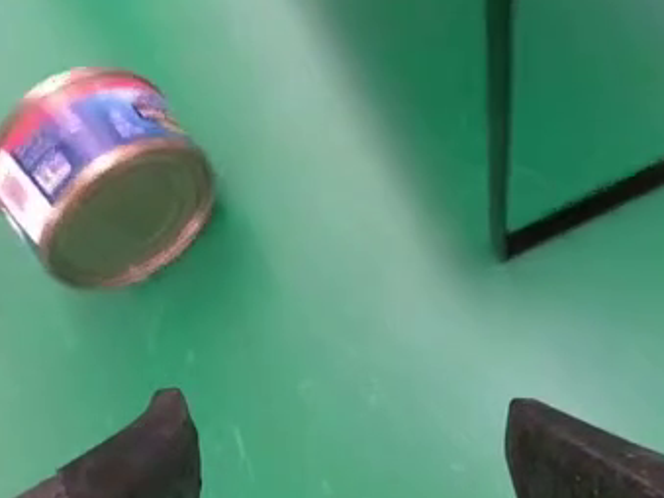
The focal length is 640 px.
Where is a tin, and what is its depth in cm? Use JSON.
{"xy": [96, 165], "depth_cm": 23.1}
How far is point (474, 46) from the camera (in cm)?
29.1
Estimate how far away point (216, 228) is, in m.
0.295
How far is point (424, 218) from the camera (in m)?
0.268
